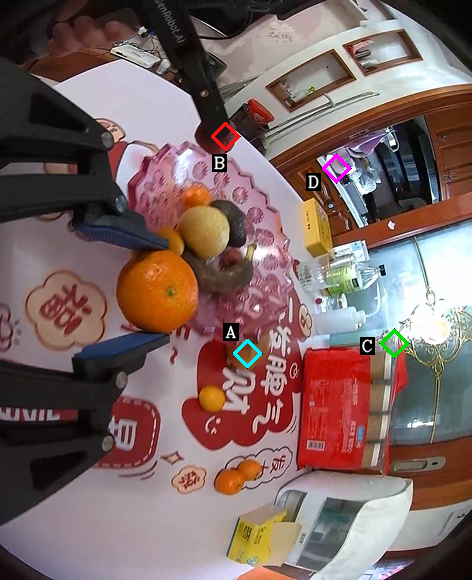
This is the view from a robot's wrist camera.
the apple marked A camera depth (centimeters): 27.7
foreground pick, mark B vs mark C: mark B
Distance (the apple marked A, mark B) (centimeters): 24.2
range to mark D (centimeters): 118.0
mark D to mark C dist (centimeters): 132.8
